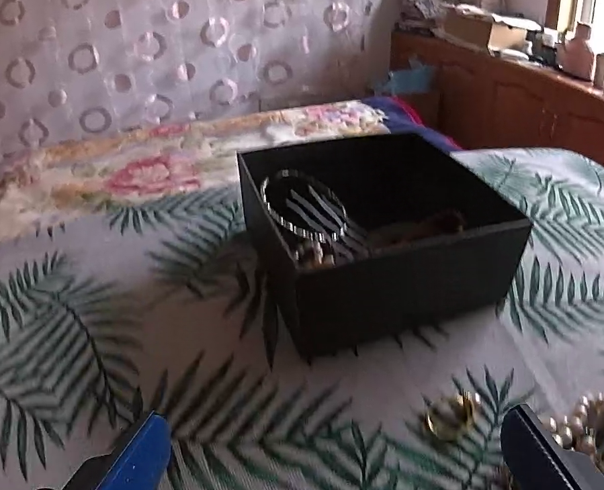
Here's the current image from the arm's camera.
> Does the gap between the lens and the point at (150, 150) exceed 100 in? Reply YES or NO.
NO
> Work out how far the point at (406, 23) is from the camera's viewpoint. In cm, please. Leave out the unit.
199.2
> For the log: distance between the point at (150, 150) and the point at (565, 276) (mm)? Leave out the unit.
1195
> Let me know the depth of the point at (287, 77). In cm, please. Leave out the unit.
202.9
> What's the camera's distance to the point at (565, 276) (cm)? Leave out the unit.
23.9
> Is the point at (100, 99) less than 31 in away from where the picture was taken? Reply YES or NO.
NO
